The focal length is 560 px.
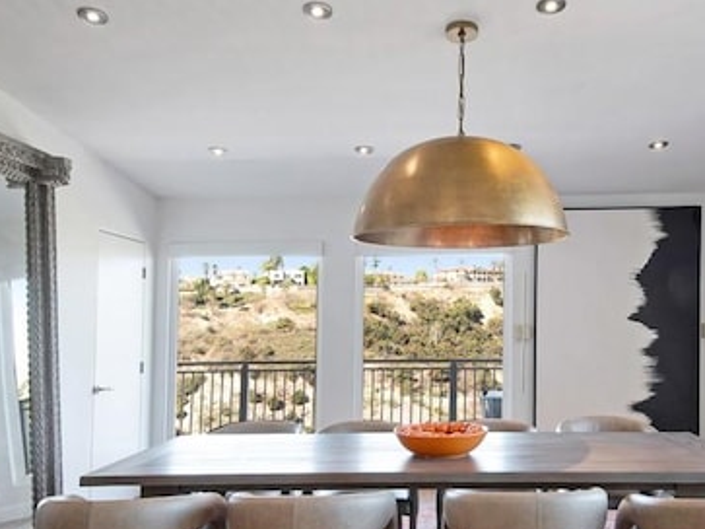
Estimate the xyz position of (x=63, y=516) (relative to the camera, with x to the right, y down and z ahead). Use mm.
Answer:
(-860, 770, 1794)

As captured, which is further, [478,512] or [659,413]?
[659,413]

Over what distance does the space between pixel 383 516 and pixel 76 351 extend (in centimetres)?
291

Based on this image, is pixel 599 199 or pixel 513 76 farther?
pixel 599 199

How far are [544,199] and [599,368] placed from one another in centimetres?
322

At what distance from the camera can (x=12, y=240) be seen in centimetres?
336

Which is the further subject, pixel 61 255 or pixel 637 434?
pixel 61 255

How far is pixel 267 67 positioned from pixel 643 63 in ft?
6.10

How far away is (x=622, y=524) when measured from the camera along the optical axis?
1.82 meters

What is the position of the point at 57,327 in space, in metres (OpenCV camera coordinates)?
(-1.68, 0.39, 3.57)

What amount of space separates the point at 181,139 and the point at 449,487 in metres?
3.02

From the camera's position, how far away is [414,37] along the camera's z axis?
2595 millimetres

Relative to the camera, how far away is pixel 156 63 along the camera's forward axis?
9.96 feet

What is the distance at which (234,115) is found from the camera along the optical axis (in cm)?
364

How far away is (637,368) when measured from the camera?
4.56 meters

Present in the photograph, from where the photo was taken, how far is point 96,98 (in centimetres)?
348

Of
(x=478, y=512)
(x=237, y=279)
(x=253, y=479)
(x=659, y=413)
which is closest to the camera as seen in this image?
(x=478, y=512)

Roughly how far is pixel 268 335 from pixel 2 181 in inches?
101

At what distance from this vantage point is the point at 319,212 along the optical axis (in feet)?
17.2

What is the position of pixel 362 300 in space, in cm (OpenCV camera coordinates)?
(12, 34, 512)

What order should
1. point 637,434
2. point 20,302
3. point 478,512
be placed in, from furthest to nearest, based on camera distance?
point 20,302
point 637,434
point 478,512

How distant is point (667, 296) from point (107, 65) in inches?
173

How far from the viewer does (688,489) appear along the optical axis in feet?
6.44
